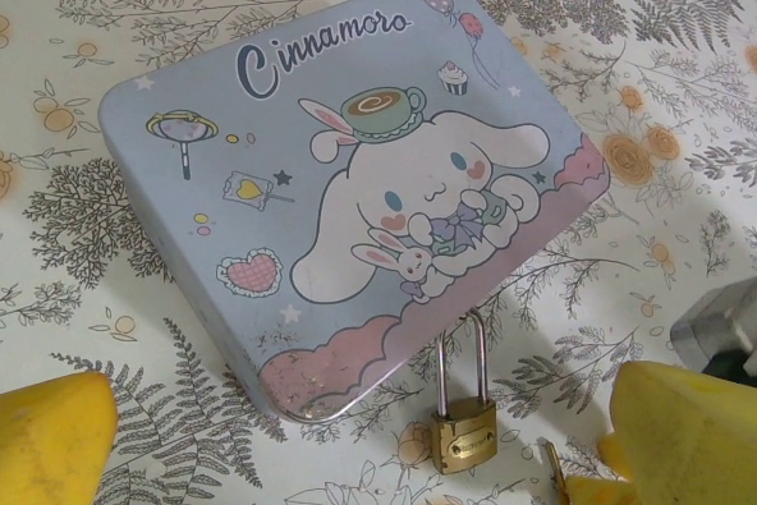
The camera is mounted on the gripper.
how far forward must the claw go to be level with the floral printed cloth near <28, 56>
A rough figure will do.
The floral printed cloth near <28, 56>: 0.18 m.
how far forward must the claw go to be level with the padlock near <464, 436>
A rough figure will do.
The padlock near <464, 436>: 0.08 m.
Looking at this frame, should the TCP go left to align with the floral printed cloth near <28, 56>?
yes
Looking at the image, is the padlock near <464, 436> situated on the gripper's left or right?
Going by the photo, right.
